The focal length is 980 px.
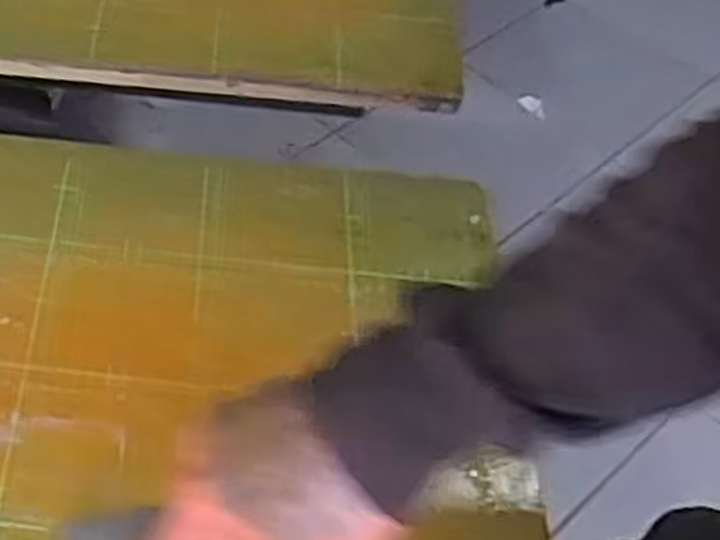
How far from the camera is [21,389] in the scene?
0.567m

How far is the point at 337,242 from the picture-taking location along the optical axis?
68.0 cm

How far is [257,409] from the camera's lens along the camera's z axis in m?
0.410

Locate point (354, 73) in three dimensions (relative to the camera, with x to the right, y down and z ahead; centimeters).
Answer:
(-0.9, -16.0, 80.4)

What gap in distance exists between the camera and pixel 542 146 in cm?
240.4

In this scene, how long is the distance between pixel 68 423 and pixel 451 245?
28.6 centimetres

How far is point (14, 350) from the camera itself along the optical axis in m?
0.581

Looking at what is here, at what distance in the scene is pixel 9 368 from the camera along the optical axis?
57.4cm

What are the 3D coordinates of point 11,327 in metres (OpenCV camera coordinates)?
(-0.221, 0.038, 0.591)

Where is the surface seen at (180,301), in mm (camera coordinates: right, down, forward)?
(-119, 21, 630)

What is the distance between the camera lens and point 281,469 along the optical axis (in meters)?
0.394

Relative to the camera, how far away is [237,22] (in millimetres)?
820

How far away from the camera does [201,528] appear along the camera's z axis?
0.405 metres
